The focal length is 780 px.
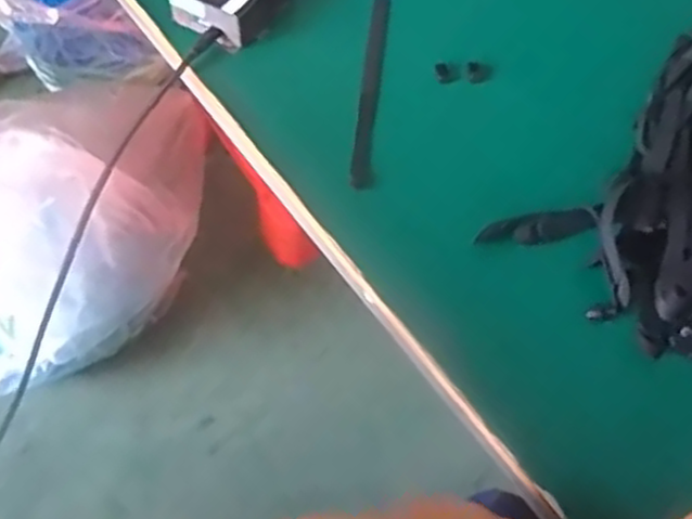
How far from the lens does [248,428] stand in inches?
47.54

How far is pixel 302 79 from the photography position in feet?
1.950

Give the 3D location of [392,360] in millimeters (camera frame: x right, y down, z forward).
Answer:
(74, 159, 1254)

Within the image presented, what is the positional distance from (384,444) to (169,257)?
1.380 feet

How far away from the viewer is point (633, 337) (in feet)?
1.553

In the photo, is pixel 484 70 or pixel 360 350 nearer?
pixel 484 70

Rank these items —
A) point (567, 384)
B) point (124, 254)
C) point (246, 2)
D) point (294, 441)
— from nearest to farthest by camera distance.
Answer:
1. point (567, 384)
2. point (246, 2)
3. point (124, 254)
4. point (294, 441)

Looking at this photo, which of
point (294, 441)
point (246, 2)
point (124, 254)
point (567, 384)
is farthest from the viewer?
point (294, 441)

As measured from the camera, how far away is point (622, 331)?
0.475 m

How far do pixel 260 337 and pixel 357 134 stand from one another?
770 millimetres

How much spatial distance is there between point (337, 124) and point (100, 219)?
22.22 inches

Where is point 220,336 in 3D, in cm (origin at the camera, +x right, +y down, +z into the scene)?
(-20.4, 12.3, 127.9)

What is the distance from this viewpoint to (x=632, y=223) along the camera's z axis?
0.495 m

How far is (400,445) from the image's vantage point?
1170 millimetres

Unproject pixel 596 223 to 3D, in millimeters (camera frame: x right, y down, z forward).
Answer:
(163, -24, 505)

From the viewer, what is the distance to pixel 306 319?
1.322 metres

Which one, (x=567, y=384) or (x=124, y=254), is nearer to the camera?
(x=567, y=384)

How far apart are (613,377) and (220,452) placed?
83.7 centimetres

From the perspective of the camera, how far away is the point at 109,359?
1216 mm

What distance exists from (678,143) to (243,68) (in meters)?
0.325

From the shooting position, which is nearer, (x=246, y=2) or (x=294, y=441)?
(x=246, y=2)

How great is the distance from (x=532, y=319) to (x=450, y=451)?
69.8cm

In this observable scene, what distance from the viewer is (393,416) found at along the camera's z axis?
120.0cm
